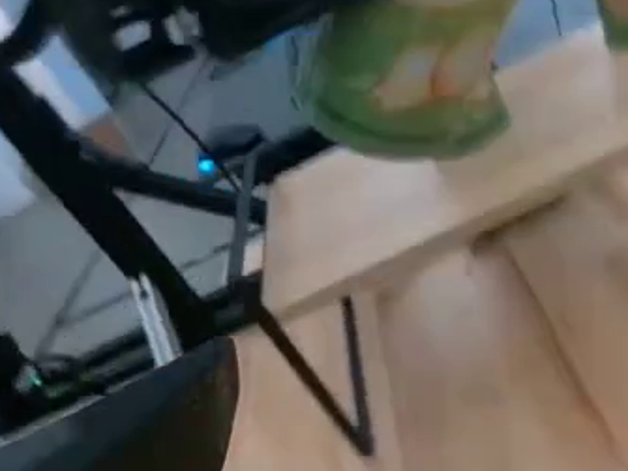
Which of these two is further from the camera: the surface at <104, 38>, the surface at <563, 419>? Answer in JSON. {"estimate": "surface at <563, 419>"}
Would the surface at <182, 30> be farther from the viewpoint than the surface at <623, 470>? Answer in JSON. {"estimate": false}
Depth to the surface at <424, 45>, please. (Unit: cm) Answer in JSON. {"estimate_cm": 21.7}
Find the distance between the surface at <546, 192> and the camera. (Unit: cm) Answer in JSON. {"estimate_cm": 34.6}
depth of the surface at <490, 310>
(Unit: cm) Answer in JSON. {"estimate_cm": 50.1}
